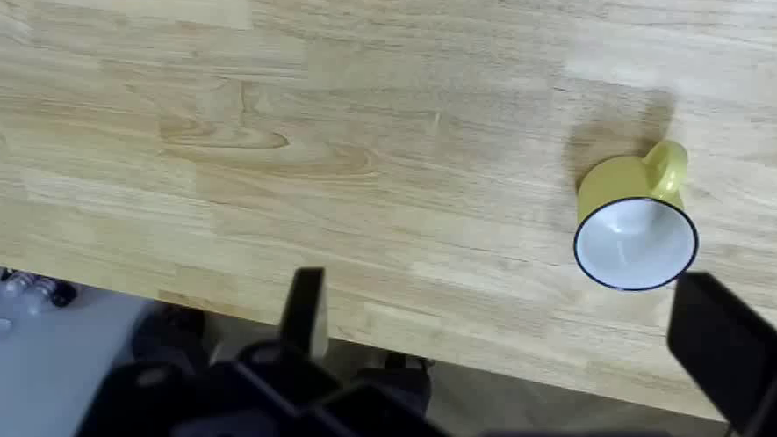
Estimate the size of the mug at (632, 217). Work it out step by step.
True size ≈ 11.8 cm
Edges: (624, 156), (642, 290)
Size in the image = √((642 − 624)² + (290 − 156)²) = 135 px
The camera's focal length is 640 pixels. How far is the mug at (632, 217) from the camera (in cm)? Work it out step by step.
Depth = focal length × true size / size in the image = 640 × 11.8 / 135 = 55.9 cm
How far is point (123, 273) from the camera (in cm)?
82.7
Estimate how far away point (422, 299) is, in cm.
73.6
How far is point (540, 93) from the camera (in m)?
0.57
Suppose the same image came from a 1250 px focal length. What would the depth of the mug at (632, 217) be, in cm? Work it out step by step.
Depth = focal length × true size / size in the image = 1250 × 11.8 / 135 = 109.3 cm
